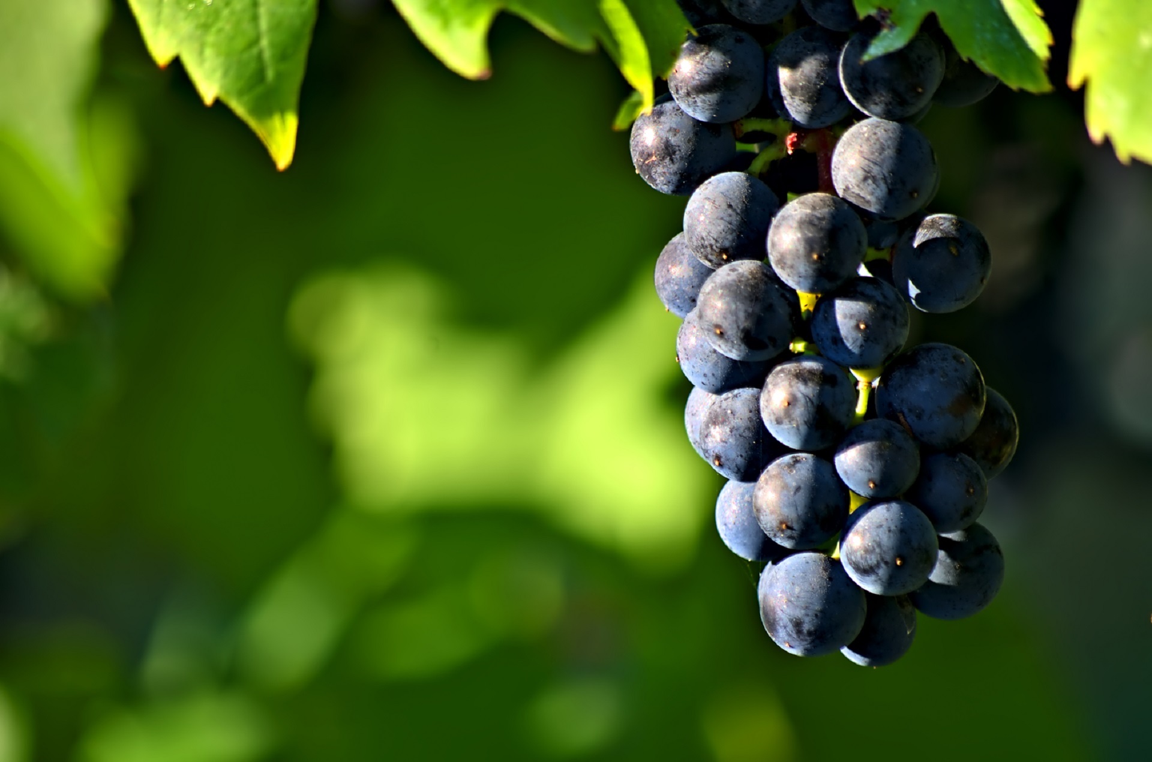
What would you say the width of the single grape @ (810, 604) is? Give it in mm.
I'd estimate 14 millimetres.
